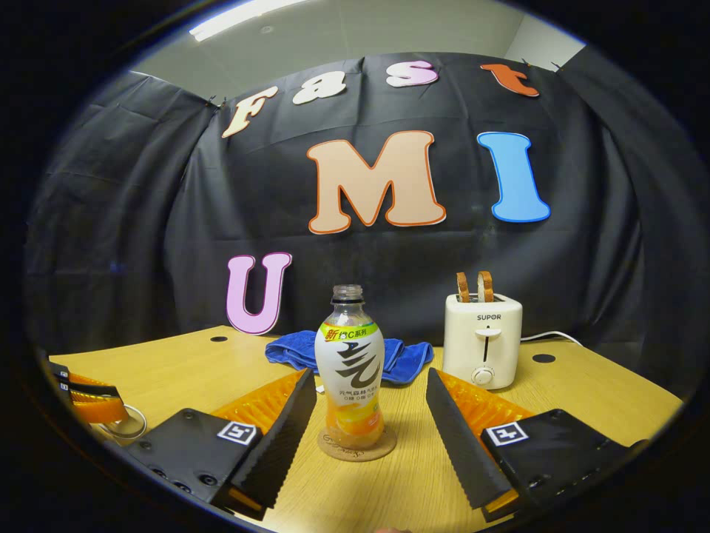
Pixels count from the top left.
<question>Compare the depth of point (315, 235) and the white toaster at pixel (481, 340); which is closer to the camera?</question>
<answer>the white toaster at pixel (481, 340)</answer>
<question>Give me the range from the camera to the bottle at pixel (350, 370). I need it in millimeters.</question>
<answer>about 185 millimeters</answer>
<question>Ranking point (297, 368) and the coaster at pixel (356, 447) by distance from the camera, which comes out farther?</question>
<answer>point (297, 368)</answer>
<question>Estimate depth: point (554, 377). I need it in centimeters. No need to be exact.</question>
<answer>about 28 centimeters</answer>
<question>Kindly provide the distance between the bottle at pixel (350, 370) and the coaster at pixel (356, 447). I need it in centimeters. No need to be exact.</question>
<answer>about 13 centimeters</answer>
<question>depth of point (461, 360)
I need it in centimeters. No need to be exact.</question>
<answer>about 32 centimeters</answer>
